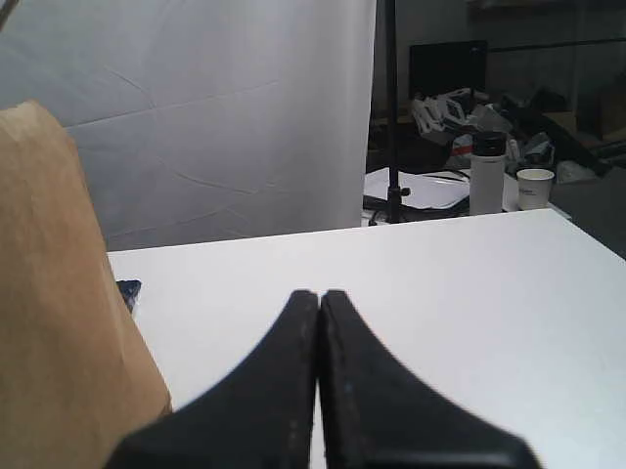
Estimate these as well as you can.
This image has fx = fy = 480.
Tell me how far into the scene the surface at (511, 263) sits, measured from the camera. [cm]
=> It's roughly 61.3 centimetres from the lens.
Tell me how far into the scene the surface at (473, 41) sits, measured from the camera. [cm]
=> It's roughly 304.2 centimetres from the lens.
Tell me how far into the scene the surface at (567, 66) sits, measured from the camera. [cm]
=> It's roughly 294.0 centimetres from the lens.
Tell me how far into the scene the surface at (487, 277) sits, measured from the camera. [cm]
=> It's roughly 58.4 centimetres from the lens.
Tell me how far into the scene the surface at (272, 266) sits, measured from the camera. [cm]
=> It's roughly 64.7 centimetres from the lens.
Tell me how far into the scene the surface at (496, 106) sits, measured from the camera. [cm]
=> It's roughly 286.9 centimetres from the lens.
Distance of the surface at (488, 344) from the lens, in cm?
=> Maybe 46.9 centimetres.
